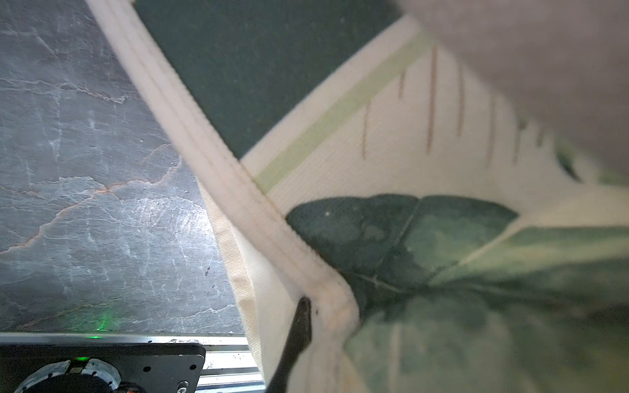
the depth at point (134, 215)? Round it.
~18 cm
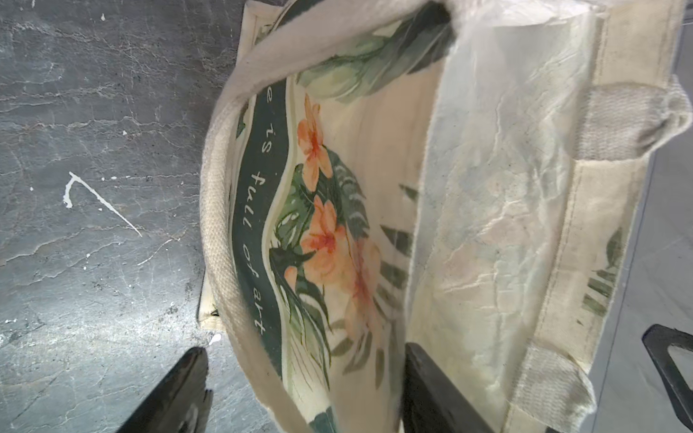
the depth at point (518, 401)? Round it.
~22 cm
